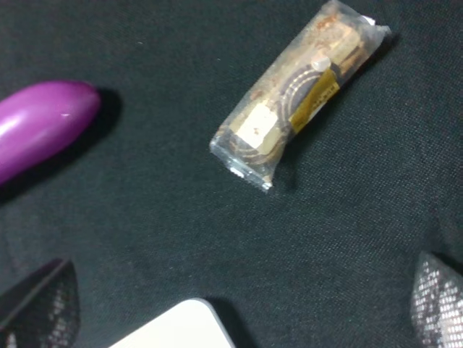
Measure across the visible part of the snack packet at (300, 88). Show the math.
Physical size ≈ 13.2 cm
Edges: (231, 173), (361, 14)
Size in the image = √((361 − 231)² + (173 − 14)²) = 205 px
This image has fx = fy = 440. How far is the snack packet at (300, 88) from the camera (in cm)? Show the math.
Depth = focal length × physical size / size in the image = 440 × 13.2 / 205 = 28.3 cm
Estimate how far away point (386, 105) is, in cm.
29.8
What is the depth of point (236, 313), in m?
0.31
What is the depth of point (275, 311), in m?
0.30
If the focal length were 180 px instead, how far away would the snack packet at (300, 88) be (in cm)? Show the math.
Depth = focal length × physical size / size in the image = 180 × 13.2 / 205 = 11.6 cm
